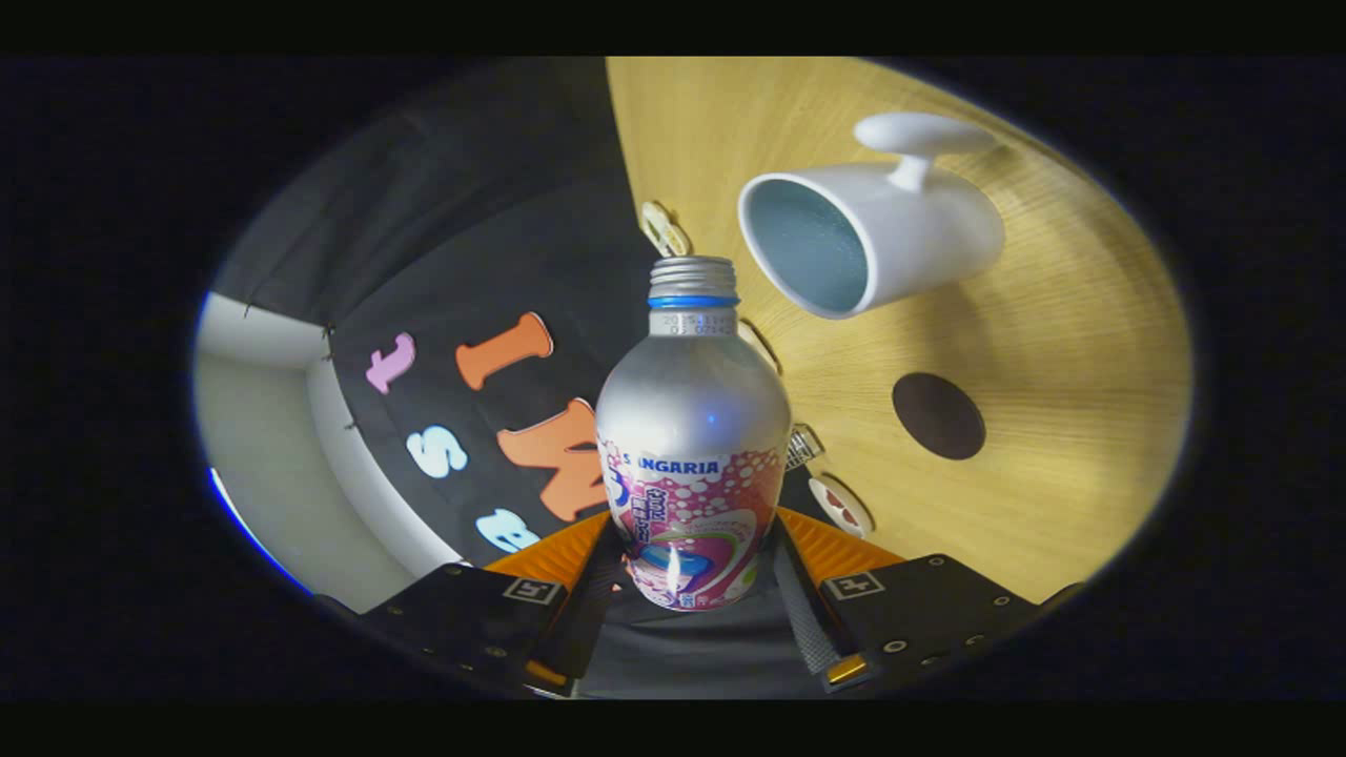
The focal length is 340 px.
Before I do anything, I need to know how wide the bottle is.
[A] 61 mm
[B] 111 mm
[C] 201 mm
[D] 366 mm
A

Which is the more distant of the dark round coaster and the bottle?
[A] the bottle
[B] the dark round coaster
B

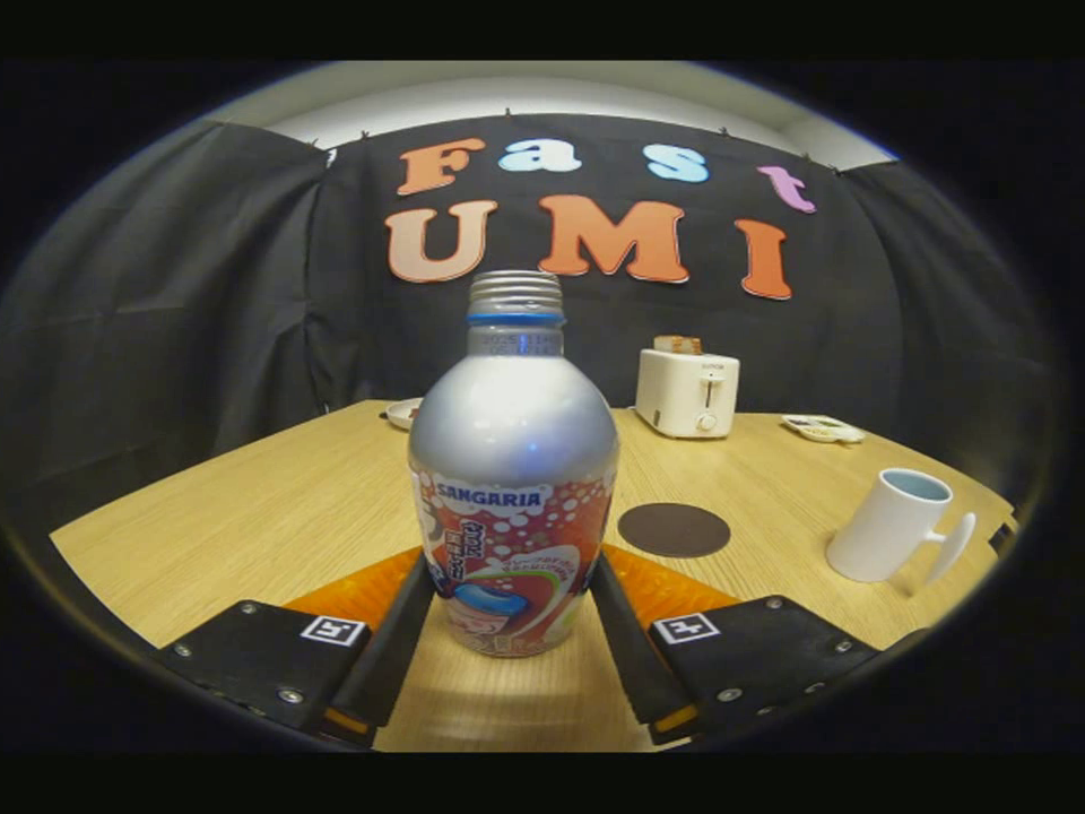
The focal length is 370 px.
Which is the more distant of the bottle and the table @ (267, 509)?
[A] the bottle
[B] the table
B

